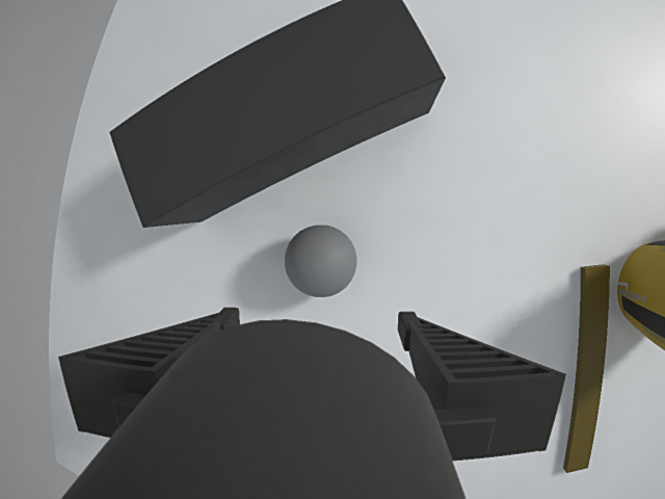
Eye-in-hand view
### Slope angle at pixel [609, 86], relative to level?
0°.

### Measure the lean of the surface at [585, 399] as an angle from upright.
90°.

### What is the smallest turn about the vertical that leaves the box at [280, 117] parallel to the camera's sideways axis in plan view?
25°.

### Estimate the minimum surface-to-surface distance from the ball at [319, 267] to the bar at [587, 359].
5.6 inches.

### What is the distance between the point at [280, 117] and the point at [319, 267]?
3.0 inches.

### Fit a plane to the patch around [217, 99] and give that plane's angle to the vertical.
90°.

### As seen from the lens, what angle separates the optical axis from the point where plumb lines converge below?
9°.

